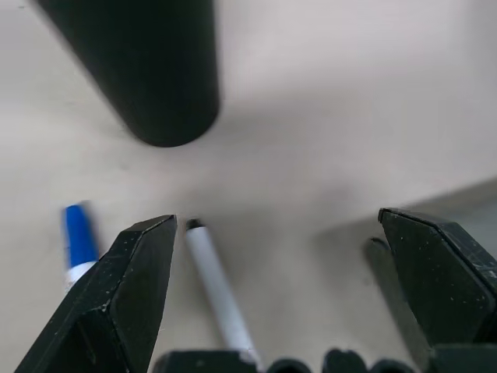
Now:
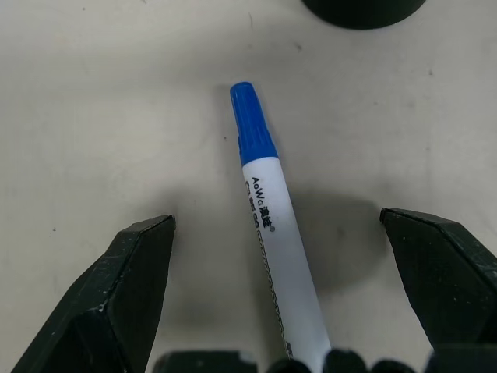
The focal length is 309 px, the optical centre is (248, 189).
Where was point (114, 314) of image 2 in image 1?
on the gripper
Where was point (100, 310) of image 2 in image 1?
on the gripper
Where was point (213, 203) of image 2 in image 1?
hidden
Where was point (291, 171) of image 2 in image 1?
hidden
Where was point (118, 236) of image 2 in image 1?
on the gripper
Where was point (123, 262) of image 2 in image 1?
on the gripper
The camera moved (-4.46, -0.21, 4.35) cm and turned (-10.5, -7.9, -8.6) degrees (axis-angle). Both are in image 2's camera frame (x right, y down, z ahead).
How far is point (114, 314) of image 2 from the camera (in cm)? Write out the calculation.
In image 1: it moves with the camera, so can't triangulate
Estimated depth ≈ 6.0 cm
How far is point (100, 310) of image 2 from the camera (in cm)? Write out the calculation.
In image 1: it moves with the camera, so can't triangulate
Estimated depth ≈ 5.8 cm
